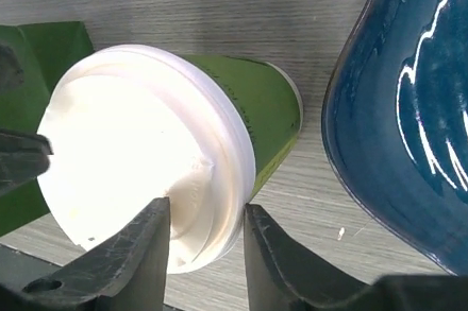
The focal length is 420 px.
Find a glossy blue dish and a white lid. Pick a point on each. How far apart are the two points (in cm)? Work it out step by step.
Glossy blue dish: pixel (437, 110), depth ≈ 18.8 cm
White lid: pixel (141, 128), depth ≈ 13.8 cm
Difference across the image ≈ 12.6 cm
Depth difference = 18.8 - 13.8 = 5.0 cm
Total distance = √(difference across the image² + depth difference²) = √(12.6² + 5.0²) = 13.6 cm
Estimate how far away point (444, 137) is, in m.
0.189
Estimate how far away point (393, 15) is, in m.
0.176
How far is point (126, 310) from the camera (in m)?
0.071
